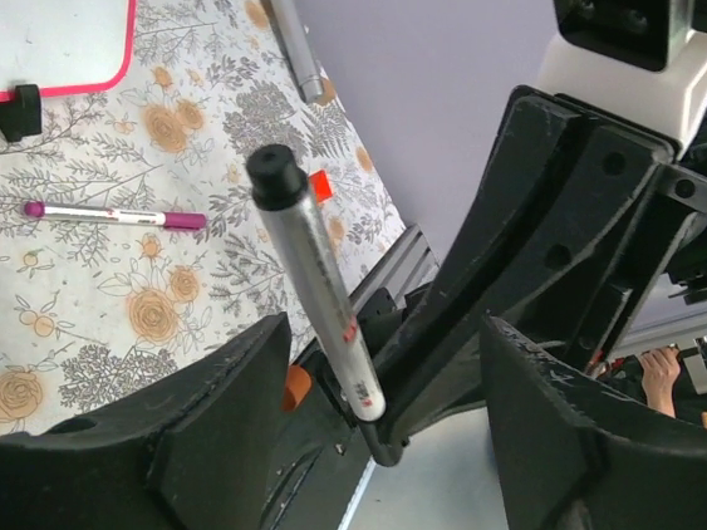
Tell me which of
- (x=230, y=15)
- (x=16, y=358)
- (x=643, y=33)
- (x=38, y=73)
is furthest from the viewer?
(x=230, y=15)

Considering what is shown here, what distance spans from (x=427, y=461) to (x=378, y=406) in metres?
0.521

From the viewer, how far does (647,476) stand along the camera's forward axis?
0.161 ft

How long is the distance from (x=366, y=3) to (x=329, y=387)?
545mm

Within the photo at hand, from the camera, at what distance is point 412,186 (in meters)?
0.850

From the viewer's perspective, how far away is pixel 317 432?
49.4 centimetres

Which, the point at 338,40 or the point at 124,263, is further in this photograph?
the point at 338,40

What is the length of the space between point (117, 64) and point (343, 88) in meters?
0.463

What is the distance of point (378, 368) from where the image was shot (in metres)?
0.176

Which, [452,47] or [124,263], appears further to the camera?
[452,47]

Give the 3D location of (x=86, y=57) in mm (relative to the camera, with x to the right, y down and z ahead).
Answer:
(-181, -142, 376)

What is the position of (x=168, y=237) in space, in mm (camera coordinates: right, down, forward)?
(-145, -21, 437)

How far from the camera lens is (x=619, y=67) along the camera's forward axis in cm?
17.3

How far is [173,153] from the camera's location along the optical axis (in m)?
0.472

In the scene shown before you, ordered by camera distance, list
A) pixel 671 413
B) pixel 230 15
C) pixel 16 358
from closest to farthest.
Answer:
pixel 16 358 < pixel 230 15 < pixel 671 413

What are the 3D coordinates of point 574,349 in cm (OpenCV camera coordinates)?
(8.1, 3.1, 19.3)

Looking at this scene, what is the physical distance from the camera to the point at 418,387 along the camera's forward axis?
0.170 meters

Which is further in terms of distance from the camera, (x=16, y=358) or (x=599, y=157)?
(x=16, y=358)

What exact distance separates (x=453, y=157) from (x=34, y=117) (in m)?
0.586

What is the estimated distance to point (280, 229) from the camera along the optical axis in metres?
0.096

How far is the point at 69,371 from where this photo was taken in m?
0.335

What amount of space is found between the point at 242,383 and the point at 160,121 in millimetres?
422

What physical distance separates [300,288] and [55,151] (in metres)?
0.342
